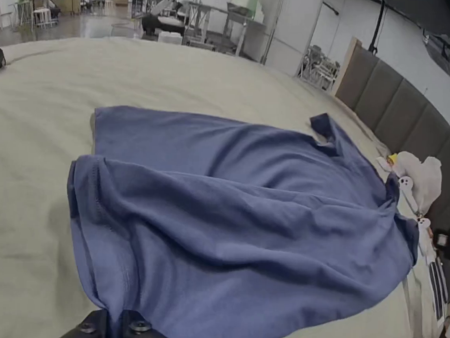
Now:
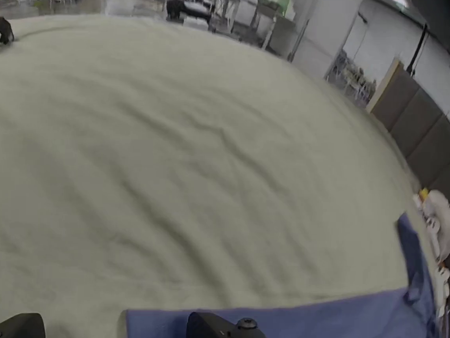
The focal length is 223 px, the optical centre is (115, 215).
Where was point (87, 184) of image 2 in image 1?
[70, 145]
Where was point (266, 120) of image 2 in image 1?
[208, 103]
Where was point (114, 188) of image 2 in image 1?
[87, 145]
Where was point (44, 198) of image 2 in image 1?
[42, 154]
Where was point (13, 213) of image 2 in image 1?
[22, 163]
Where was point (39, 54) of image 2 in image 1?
[30, 73]
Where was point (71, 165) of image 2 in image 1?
[59, 136]
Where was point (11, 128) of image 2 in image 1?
[16, 121]
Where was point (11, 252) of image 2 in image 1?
[21, 182]
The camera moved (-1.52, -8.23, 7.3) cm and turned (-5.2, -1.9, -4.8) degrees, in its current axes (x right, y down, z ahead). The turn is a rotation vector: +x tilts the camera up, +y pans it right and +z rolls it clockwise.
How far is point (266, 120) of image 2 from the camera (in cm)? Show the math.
Match in image 1: (208, 103)
Lens distortion: too large to triangulate
Estimated depth: about 24.0 cm
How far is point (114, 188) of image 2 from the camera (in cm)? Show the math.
Match in image 1: (87, 145)
Lens distortion: small
Without the rotation = (87, 145) rotated by (5.2, 1.9, 4.8) degrees = (101, 120)
Disparity in y = 120 - 188 = -68 px
Pixels from centre = 120 - 215 = -95 px
Depth = (focal length * move down - pixels from centre * move ahead) / disparity = (223 * (-8.23) - (-95) * 7.3) / (-68) = (-1835.29 - (-693.5)) / (-68) = -1141.79 / (-68) = 16.8 cm
